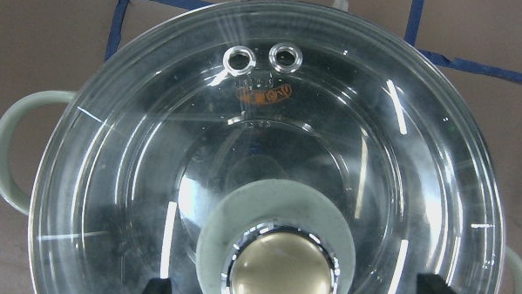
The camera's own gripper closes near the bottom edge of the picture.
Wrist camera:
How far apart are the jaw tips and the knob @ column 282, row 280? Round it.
2 cm
